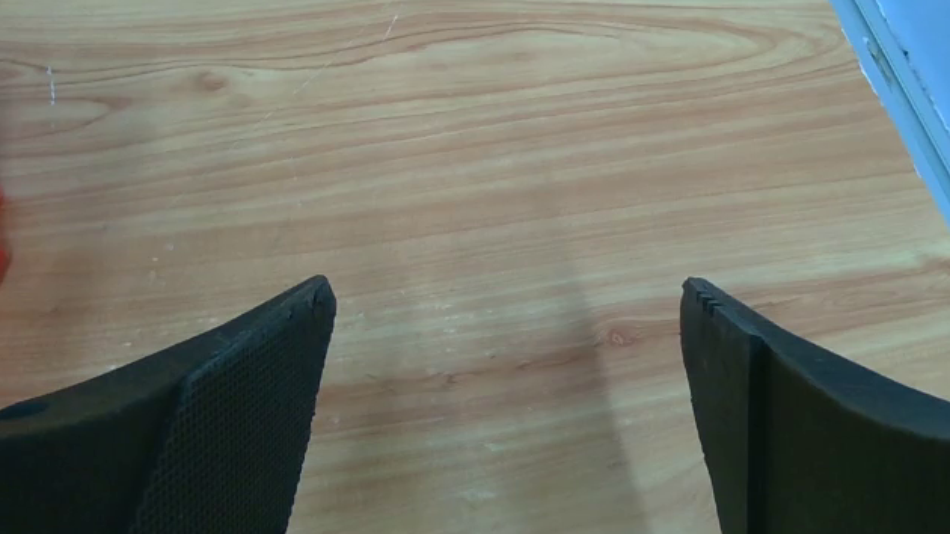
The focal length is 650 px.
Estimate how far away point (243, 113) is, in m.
0.215
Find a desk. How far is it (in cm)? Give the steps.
Pixel: (504, 77)
Edge pixels: (8, 214), (940, 214)
Size in the image = 940 - 8 = 932 px
True size ≈ 32.1 cm
Depth = focal length × true size / size in the image = 650 × 32.1 / 932 = 22.4 cm
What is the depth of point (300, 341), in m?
0.127
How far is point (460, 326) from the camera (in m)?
0.199
